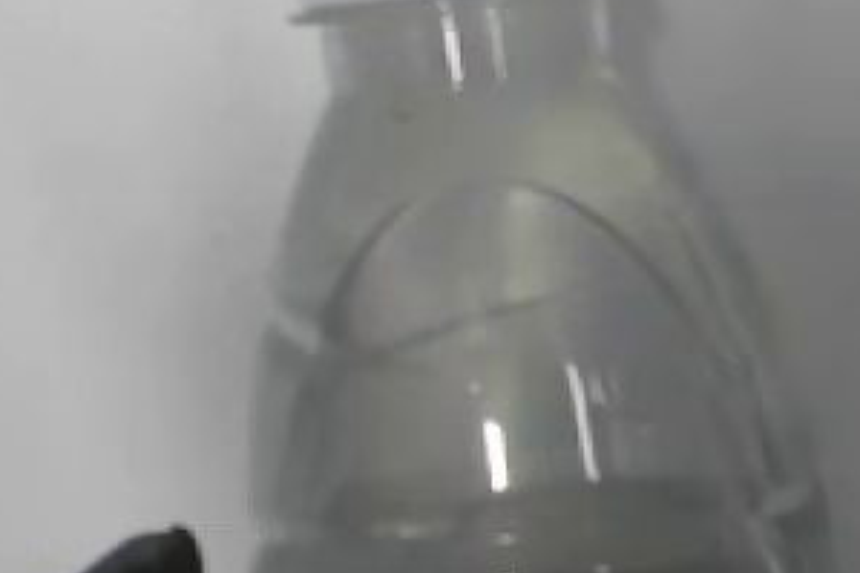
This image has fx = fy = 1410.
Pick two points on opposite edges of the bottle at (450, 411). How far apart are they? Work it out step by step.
Actual size ≈ 6.4 cm
Edges: (258, 432), (779, 376)
Size in pixels = √((779 - 258)² + (432 - 376)²) = 524 px
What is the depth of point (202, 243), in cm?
17.0
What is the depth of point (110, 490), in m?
0.177
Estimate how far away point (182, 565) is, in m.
0.113
